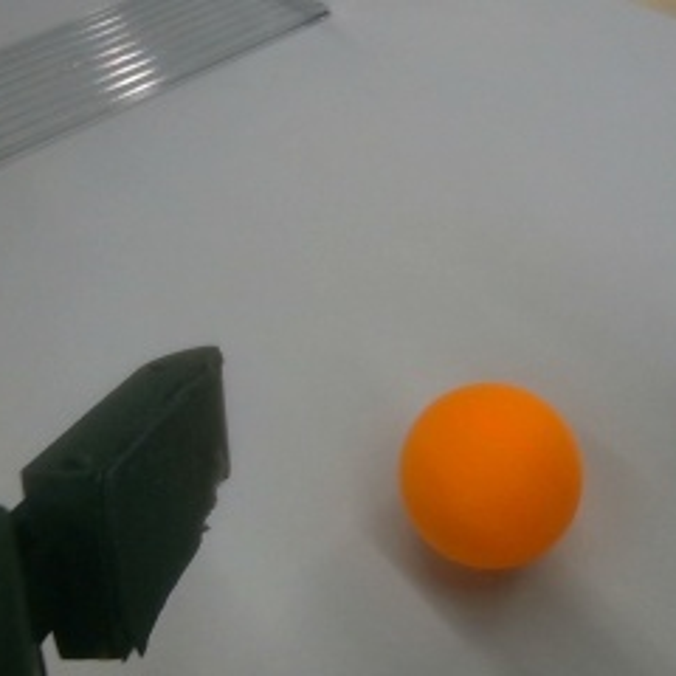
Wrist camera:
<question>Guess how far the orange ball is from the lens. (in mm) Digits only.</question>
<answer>125</answer>
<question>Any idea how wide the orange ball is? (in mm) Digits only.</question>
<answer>38</answer>
